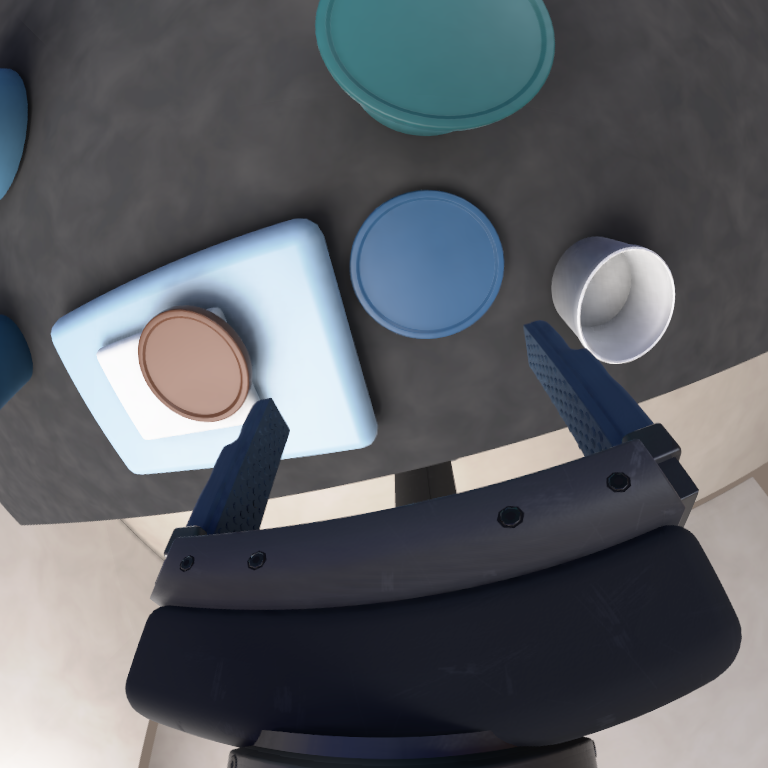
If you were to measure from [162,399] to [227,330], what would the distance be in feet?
0.302

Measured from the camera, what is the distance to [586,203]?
232 millimetres

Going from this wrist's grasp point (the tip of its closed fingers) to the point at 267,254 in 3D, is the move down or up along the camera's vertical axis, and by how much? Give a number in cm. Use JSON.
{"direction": "up", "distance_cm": 8.5}

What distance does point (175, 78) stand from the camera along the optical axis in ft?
0.587

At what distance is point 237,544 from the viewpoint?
7.2 centimetres

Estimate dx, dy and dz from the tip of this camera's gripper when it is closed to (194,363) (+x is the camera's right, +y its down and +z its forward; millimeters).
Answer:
(-144, -14, 91)

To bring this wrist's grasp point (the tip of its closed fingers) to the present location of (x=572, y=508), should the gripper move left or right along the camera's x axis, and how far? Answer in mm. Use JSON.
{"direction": "right", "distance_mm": 26}

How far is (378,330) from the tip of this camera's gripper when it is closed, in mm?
145

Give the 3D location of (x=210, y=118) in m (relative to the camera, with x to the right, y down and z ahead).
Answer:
(-0.127, -0.195, 0.201)

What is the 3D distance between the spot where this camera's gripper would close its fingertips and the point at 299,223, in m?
0.140

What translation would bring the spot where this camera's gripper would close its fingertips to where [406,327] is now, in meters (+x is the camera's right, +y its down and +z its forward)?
(0.012, -0.043, 0.129)

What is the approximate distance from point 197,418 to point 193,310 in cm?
9.2

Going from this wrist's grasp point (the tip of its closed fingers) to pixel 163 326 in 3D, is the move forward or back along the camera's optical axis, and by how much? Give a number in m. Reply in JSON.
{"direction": "forward", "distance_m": 0.075}

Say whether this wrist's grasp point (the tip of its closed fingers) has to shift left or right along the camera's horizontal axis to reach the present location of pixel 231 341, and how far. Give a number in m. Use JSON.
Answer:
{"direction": "left", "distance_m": 0.109}

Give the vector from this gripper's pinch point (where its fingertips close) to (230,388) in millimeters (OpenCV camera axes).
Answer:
(-119, 5, 102)

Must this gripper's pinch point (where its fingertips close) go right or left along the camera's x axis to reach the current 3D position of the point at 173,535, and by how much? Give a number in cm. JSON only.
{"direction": "left", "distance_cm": 7.0}

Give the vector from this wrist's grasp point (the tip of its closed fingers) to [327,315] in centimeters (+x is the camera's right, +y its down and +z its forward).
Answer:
(-4.5, -4.6, 9.7)

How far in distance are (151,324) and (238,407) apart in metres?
0.091

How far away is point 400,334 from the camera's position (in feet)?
0.937

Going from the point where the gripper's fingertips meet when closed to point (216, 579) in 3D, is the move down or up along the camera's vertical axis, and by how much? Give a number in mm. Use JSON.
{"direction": "down", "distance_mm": 42}
